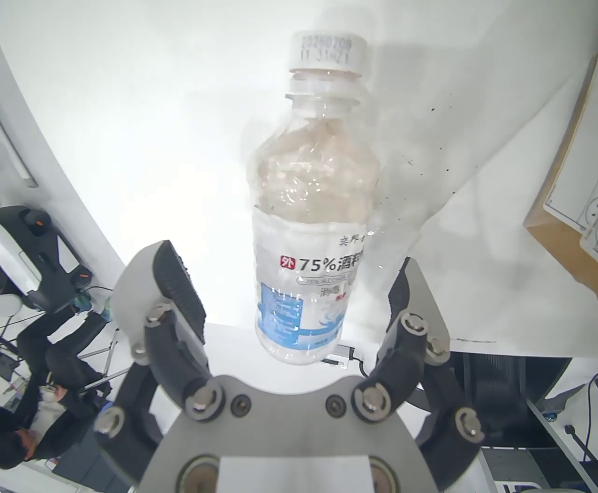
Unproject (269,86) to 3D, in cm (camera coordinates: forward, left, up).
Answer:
(12.0, 1.1, 8.9)

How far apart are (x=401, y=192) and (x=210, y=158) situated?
12.7 cm

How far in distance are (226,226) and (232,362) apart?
1.733 metres

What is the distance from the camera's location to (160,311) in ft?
0.258

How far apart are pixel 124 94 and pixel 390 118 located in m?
0.172

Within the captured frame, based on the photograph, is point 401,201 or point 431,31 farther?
point 401,201

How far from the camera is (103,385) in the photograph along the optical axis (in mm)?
1646

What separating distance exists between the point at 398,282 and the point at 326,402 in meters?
0.070

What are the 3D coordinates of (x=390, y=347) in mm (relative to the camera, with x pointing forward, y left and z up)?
(79, -36, -36)

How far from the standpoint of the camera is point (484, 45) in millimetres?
87

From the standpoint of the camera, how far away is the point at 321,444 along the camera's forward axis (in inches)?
2.06

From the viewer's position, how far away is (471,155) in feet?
0.371

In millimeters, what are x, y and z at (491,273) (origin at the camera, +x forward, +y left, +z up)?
(147, -139, -18)

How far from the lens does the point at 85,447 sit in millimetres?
1390

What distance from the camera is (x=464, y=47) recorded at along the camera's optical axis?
0.090 metres

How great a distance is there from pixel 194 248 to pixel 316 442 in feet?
0.623

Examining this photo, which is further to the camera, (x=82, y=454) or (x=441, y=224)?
(x=82, y=454)

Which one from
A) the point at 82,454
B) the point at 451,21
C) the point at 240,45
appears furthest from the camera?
the point at 82,454

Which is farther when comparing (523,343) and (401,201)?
(523,343)

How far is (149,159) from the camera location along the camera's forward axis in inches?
6.56

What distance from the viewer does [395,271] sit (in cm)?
16.6

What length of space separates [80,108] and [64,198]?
1498mm

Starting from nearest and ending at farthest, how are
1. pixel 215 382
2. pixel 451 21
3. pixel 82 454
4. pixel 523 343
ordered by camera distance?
pixel 215 382
pixel 451 21
pixel 523 343
pixel 82 454
